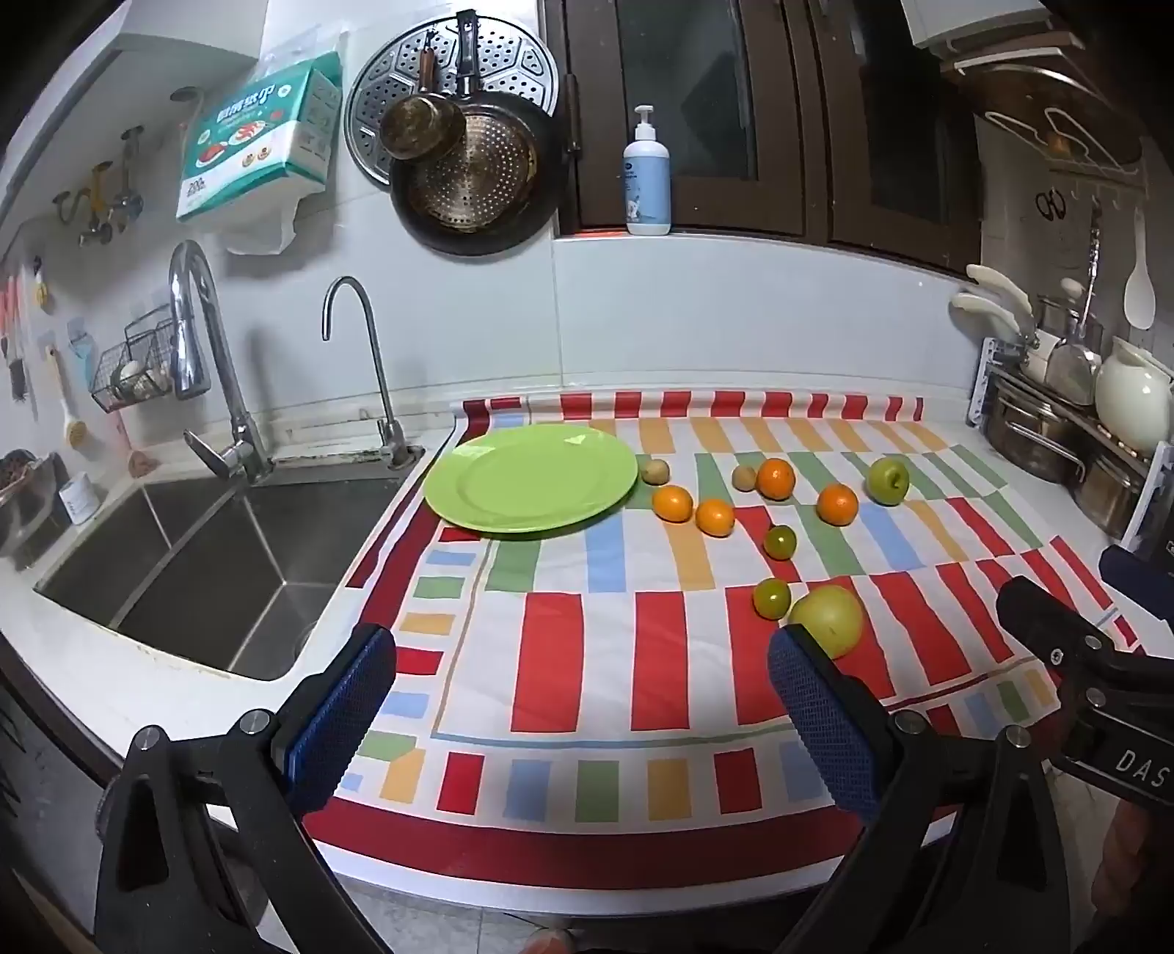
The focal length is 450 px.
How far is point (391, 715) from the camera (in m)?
0.243
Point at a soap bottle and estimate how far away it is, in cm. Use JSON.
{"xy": [646, 157], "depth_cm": 44.6}
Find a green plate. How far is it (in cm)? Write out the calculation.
Position in the image: (532, 478)
Opposite edges: (424, 492), (637, 465)
Apparent size = √((637 - 424)² + (492 - 465)²) = 215 px
Actual size ≈ 22.0 cm
Distance = focal length × actual size / apparent size = 450 × 22.0 / 215 = 46.0 cm
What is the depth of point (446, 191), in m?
0.435
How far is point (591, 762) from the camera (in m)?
0.218
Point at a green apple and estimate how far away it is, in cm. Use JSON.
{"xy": [886, 475], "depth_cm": 38.4}
